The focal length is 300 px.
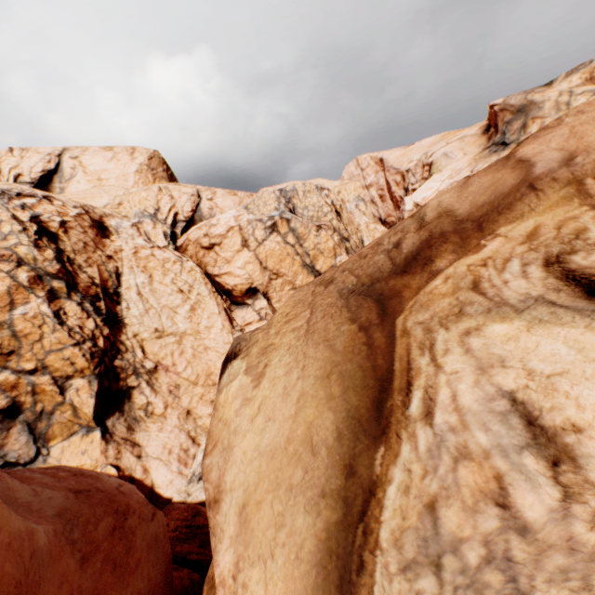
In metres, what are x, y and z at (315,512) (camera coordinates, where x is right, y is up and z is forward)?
(0.17, -1.99, 2.75)

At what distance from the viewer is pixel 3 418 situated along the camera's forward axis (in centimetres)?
1755

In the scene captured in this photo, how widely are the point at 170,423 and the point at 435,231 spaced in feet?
75.0

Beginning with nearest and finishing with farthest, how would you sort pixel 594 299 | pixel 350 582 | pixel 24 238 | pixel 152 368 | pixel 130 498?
pixel 350 582 < pixel 594 299 < pixel 130 498 < pixel 24 238 < pixel 152 368

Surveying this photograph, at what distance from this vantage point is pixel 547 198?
4.69m

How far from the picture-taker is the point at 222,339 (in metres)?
27.8

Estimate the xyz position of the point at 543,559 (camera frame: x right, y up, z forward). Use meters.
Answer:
(1.62, -1.73, 1.96)

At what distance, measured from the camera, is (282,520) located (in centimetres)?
283

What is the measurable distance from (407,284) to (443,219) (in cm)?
147

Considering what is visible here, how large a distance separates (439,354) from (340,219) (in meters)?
36.9

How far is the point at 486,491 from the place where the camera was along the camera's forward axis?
90.8 inches

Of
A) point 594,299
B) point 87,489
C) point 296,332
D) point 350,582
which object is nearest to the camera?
point 350,582

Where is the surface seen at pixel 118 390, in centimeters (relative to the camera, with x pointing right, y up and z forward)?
(-1294, -669, 2152)

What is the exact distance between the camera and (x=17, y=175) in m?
51.2

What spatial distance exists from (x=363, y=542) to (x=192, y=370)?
81.2ft

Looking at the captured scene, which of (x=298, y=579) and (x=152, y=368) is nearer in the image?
(x=298, y=579)

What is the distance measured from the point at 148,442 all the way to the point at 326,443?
22309mm

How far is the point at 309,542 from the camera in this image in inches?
103

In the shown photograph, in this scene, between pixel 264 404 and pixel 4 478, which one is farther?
pixel 4 478

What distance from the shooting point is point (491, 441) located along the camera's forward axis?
2.56 meters

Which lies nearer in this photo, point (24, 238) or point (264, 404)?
point (264, 404)

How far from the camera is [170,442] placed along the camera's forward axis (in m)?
20.7

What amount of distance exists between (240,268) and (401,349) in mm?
28597
